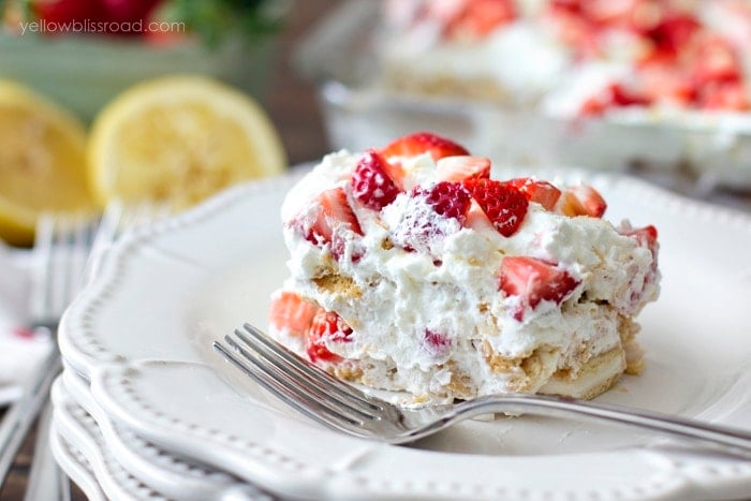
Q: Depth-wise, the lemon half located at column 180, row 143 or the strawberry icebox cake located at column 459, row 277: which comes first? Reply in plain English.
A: In the comparison between the lemon half located at column 180, row 143 and the strawberry icebox cake located at column 459, row 277, the closer to the camera is the strawberry icebox cake.
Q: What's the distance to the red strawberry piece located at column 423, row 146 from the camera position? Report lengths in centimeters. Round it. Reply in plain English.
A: The depth of the red strawberry piece located at column 423, row 146 is 39 centimeters.
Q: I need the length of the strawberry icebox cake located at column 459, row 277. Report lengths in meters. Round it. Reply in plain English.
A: The physical length of the strawberry icebox cake located at column 459, row 277 comes to roughly 0.08 meters.
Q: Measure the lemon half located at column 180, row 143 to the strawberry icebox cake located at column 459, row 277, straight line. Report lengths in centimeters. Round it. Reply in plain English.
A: The strawberry icebox cake located at column 459, row 277 lies at a distance from the lemon half located at column 180, row 143 of about 25 centimeters.
